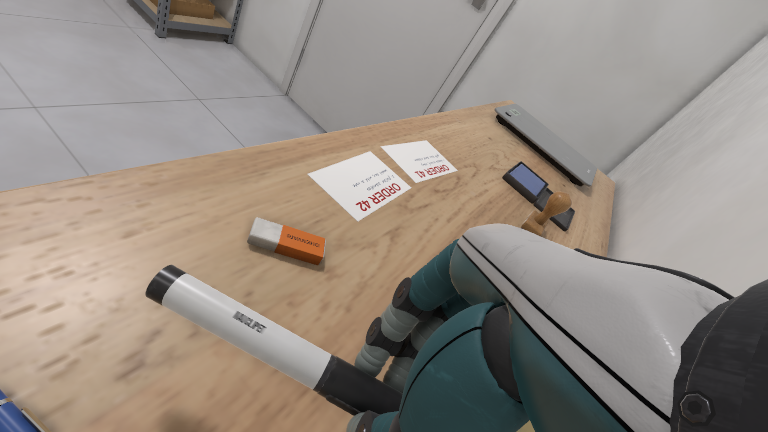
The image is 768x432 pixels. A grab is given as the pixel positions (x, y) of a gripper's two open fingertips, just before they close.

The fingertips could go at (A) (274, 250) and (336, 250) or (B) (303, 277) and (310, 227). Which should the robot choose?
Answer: B

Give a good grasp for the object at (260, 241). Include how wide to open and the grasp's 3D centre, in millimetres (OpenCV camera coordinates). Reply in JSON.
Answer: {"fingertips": [[260, 211], [322, 284]], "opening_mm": 85, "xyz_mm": [-78, 26, 300]}

